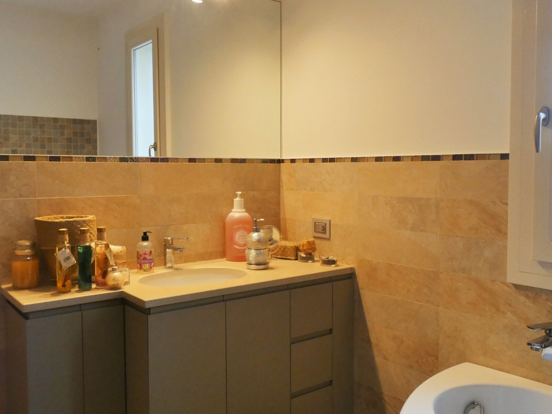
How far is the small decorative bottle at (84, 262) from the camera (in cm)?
191.1
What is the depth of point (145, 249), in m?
2.196
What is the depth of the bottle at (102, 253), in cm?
191.9
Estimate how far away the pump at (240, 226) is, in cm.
248.0
